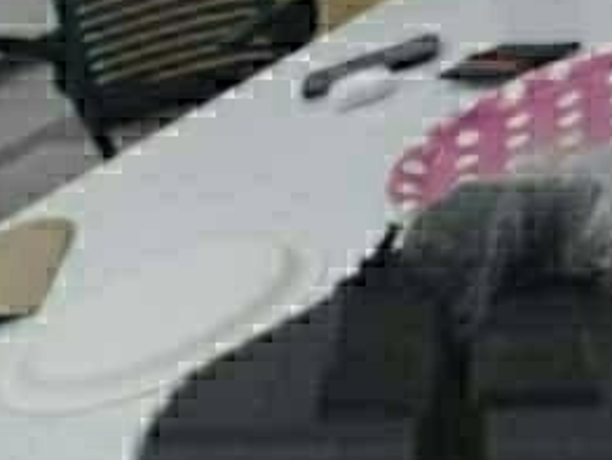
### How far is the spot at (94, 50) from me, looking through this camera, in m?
The spot at (94, 50) is at a depth of 2.36 m.

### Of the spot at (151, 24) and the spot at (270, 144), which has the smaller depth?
For the spot at (151, 24) versus the spot at (270, 144), closer to the camera is the spot at (270, 144).

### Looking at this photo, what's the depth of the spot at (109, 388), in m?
The distance from the camera to the spot at (109, 388) is 0.86 m.

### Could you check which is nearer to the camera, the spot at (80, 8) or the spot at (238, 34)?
When the spot at (80, 8) and the spot at (238, 34) are compared by distance to the camera, the closer is the spot at (238, 34).

